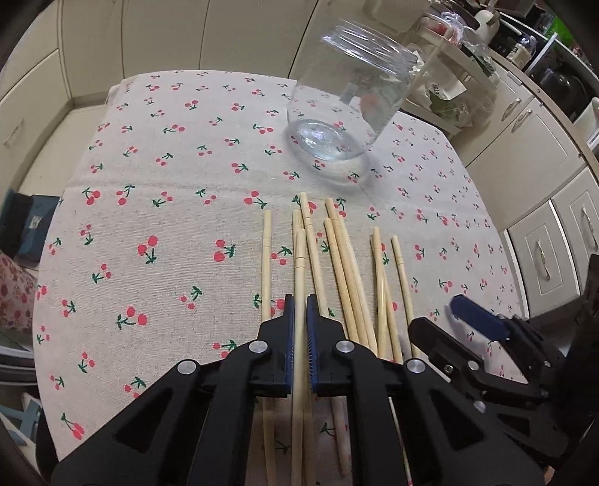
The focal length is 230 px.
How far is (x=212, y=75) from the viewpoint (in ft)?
0.675

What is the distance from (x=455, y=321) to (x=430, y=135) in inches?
11.72

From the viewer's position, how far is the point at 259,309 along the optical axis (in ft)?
0.399

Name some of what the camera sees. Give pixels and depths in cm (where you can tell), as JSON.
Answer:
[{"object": "cherry-print tablecloth", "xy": [169, 224], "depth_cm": 12.4}, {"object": "clear empty glass jar", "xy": [344, 101]}]

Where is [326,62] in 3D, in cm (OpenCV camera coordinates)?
(1.9, -12.0, 11.8)

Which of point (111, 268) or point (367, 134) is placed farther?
point (367, 134)

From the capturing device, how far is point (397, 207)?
0.642 feet

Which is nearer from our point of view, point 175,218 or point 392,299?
point 175,218

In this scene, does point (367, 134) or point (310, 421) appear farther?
point (367, 134)

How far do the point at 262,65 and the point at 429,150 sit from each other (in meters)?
0.793

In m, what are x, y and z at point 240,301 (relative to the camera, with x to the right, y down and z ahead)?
(-0.031, 0.032, 0.120)

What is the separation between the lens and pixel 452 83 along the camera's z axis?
501 millimetres

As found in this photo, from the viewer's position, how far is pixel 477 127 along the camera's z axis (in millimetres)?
666

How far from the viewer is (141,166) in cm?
13.3

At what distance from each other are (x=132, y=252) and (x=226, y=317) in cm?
6.8

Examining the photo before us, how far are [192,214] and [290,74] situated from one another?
36.44 inches

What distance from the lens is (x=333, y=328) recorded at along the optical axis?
9.3 centimetres

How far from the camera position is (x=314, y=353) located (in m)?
0.078
